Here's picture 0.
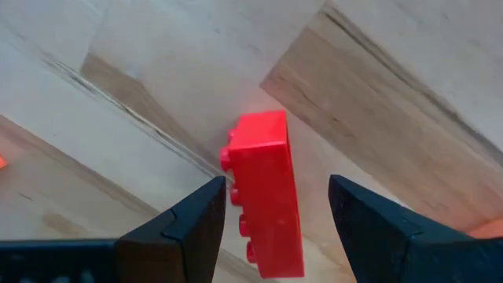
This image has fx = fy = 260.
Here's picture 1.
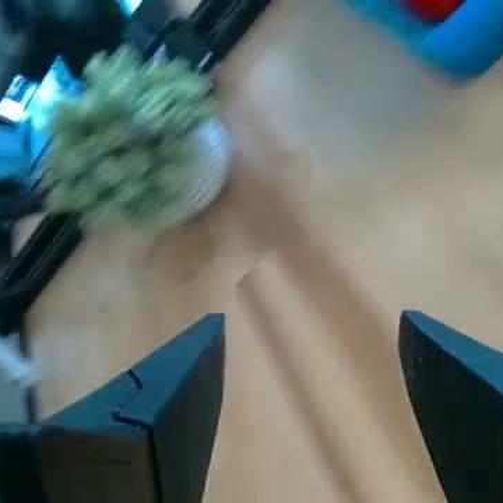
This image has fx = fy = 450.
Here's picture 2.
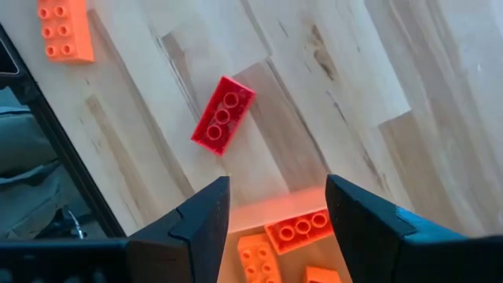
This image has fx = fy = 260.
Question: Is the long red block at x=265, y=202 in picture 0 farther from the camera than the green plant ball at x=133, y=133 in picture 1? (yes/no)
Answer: no

